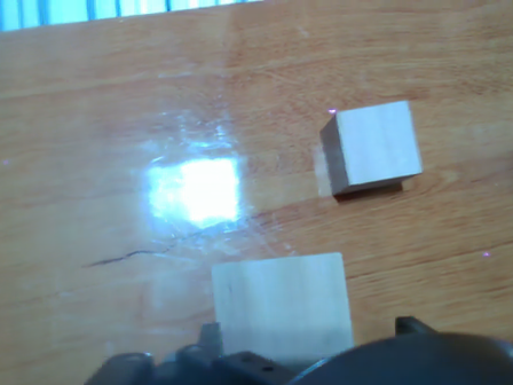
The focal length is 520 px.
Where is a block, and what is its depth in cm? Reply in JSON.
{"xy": [368, 133], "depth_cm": 41.3}
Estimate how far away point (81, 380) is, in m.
0.45
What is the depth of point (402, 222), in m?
0.46
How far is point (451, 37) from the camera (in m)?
0.48
